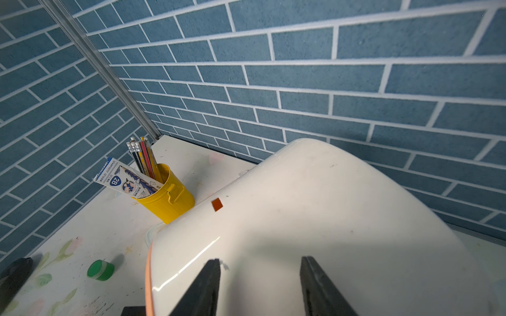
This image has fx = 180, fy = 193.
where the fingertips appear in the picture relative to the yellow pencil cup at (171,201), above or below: below
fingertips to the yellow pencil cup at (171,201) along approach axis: 25 cm
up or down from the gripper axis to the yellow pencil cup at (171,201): down
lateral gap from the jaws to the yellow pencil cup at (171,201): 19 cm left
